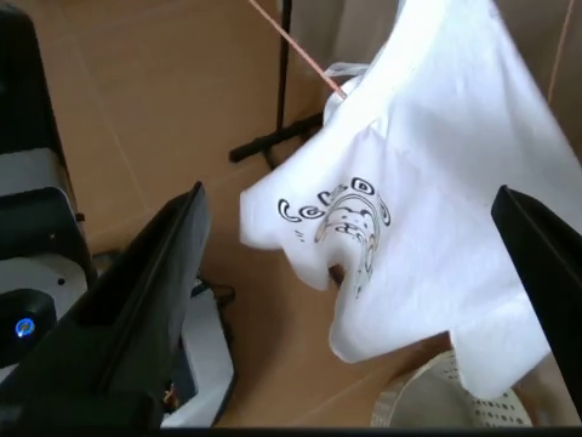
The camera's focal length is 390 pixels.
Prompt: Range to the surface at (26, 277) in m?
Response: Roughly 0.4m.

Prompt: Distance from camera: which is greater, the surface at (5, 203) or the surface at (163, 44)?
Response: The farther one is the surface at (163, 44).

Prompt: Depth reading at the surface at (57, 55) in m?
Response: I'd say 1.5m.

